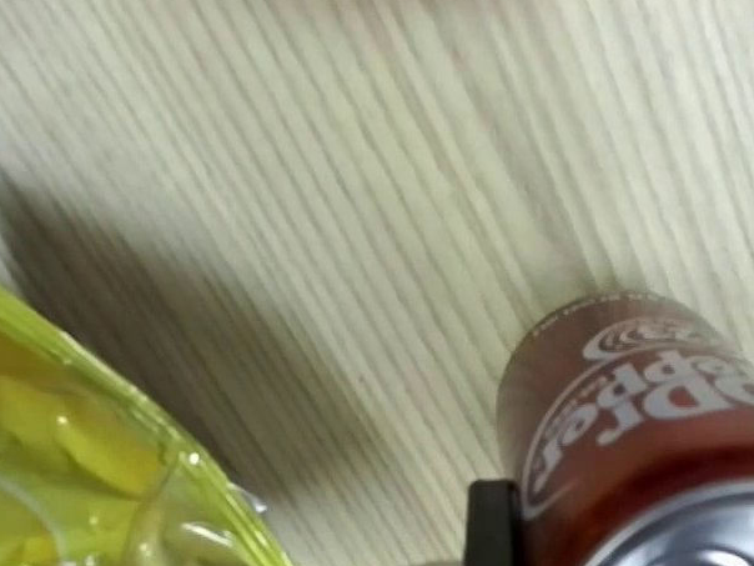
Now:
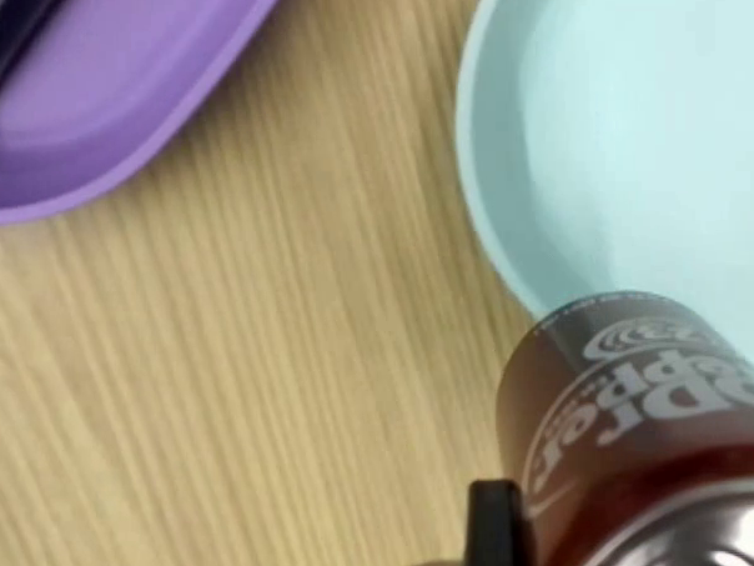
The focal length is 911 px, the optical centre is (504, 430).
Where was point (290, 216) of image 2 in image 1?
out of view
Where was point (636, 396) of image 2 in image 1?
moved
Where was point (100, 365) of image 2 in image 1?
[552, 157]
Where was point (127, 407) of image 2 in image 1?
[586, 205]
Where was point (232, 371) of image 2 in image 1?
[704, 132]
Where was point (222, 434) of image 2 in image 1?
[696, 216]
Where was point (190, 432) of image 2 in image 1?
[659, 222]
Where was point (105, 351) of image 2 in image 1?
[556, 138]
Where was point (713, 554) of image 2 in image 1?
moved
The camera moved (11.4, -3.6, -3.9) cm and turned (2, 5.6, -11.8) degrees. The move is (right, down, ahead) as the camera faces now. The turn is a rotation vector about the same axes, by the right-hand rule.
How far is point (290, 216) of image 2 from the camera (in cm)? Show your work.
Match in image 1: out of view, so can't triangulate
Depth by eye ~ 24.4 cm
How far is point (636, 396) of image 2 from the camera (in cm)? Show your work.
Match in image 1: it moved, so can't triangulate
Depth by eye ~ 15.3 cm
